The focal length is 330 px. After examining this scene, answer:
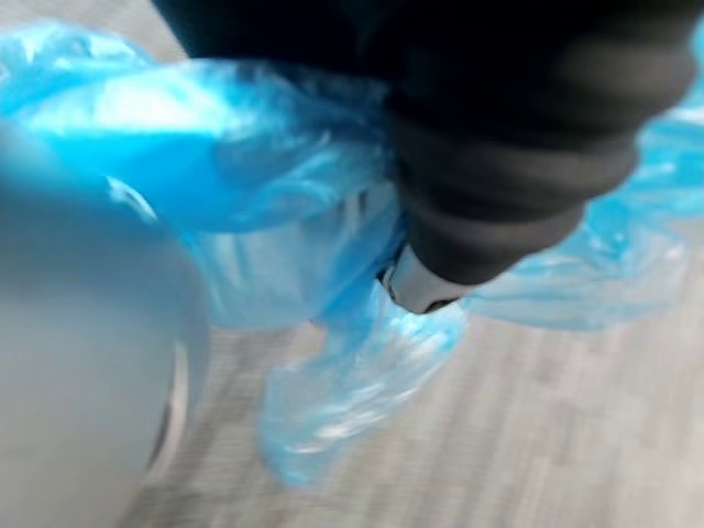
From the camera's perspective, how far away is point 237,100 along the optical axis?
0.065 metres

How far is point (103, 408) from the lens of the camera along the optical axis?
0.120 metres

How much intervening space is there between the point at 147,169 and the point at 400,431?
0.719m

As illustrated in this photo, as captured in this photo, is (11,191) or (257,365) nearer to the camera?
(11,191)

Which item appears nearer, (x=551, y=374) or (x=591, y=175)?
(x=591, y=175)

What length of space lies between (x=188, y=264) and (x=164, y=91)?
5.3 centimetres

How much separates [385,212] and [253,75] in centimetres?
3.9

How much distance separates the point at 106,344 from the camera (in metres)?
0.113

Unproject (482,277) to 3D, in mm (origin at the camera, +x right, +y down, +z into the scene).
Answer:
(24, 1, 66)

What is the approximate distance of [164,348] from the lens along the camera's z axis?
0.126 meters

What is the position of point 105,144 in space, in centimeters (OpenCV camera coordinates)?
(-5.4, -2.6, 6.9)

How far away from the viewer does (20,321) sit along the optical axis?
8.3 cm

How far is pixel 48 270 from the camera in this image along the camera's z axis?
0.074m

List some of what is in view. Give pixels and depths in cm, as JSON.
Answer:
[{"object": "bag", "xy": [221, 198], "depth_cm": 8.1}]

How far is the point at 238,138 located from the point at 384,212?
36 millimetres

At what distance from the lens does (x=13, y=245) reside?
2.65 inches

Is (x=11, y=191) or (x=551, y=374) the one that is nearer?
(x=11, y=191)

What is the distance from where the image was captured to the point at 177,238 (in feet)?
0.315
